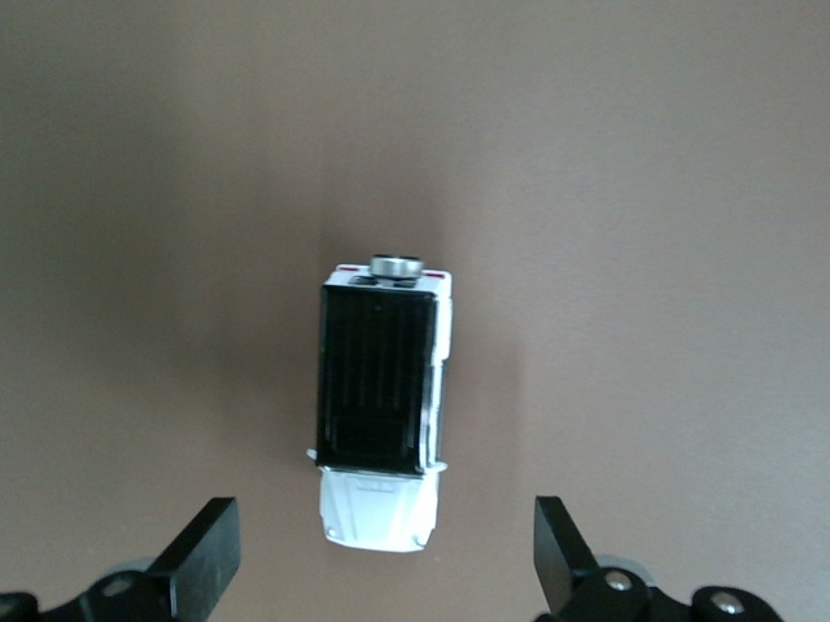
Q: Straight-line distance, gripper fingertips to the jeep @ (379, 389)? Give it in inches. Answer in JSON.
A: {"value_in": 1.5}
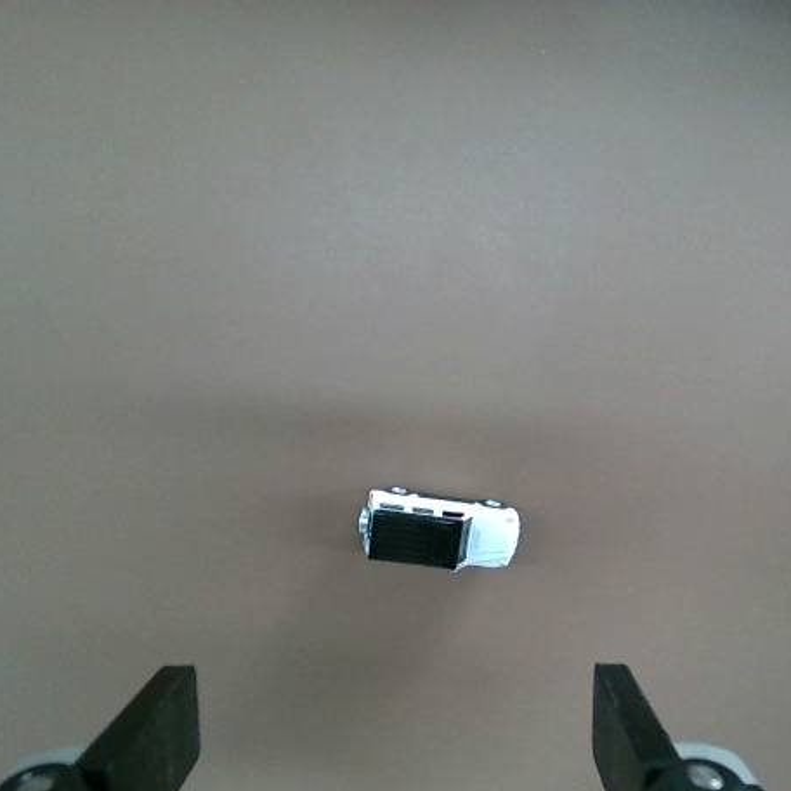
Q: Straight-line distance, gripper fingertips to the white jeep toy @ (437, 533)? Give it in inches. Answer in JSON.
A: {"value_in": 13.3}
